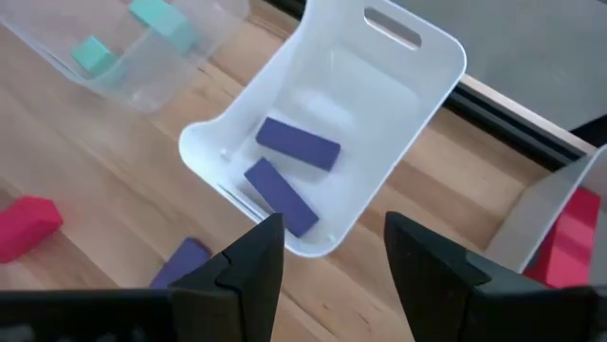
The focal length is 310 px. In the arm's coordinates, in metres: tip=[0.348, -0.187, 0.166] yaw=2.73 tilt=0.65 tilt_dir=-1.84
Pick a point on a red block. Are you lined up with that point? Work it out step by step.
Red block: at (30, 219)
Where the gripper would land if lowered vertically: (340, 240)
Error right in the image ≈ -0.272 m
Error up in the image ≈ 0.020 m
Image right, in the arm's axes = (cos(yaw), sin(yaw)) = (cos(2.73), sin(2.73)) = (-0.916, 0.400)
Image up, in the arm's axes = (-sin(yaw), cos(yaw)) = (-0.400, -0.916)
Move = error right * image right + error up * image up = -0.272 * (-0.916, 0.400) + 0.020 * (-0.400, -0.916) = (0.241, -0.127) m
New position = tip + move = (0.348, -0.187) + (0.241, -0.127) = (0.589, -0.314) m
Length of the move = sqrt(0.241^2 + (-0.127)^2) = 0.272 m
Lined up (within 0.02 m)? 0.272 >= 0.02, so no
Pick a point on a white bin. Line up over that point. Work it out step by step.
White bin: at (353, 85)
Where the gripper would land if lowered vertically: (340, 240)
Error right in the image ≈ 0.017 m
Error up in the image ≈ 0.157 m
Image right, in the arm's axes = (cos(yaw), sin(yaw)) = (cos(2.73), sin(2.73)) = (-0.916, 0.400)
Image up, in the arm's axes = (-sin(yaw), cos(yaw)) = (-0.400, -0.916)
Move = error right * image right + error up * image up = 0.017 * (-0.916, 0.400) + 0.157 * (-0.400, -0.916) = (-0.078, -0.137) m
New position = tip + move = (0.348, -0.187) + (-0.078, -0.137) = (0.270, -0.324) m
Length of the move = sqrt((-0.078)^2 + (-0.137)^2) = 0.158 m
Lined up before the move (within 0.02 m)? 0.158 >= 0.02, so no
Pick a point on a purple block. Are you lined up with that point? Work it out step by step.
Purple block: at (262, 175)
Where the gripper would land if lowered vertically: (340, 240)
Error right in the image ≈ -0.068 m
Error up in the image ≈ 0.061 m
Image right, in the arm's axes = (cos(yaw), sin(yaw)) = (cos(2.73), sin(2.73)) = (-0.916, 0.400)
Image up, in the arm's axes = (-sin(yaw), cos(yaw)) = (-0.400, -0.916)
Move = error right * image right + error up * image up = -0.068 * (-0.916, 0.400) + 0.061 * (-0.400, -0.916) = (0.038, -0.083) m
New position = tip + move = (0.348, -0.187) + (0.038, -0.083) = (0.386, -0.270) m
Length of the move = sqrt(0.038^2 + (-0.083)^2) = 0.091 m
Lined up (within 0.02 m)? 0.091 >= 0.02, so no
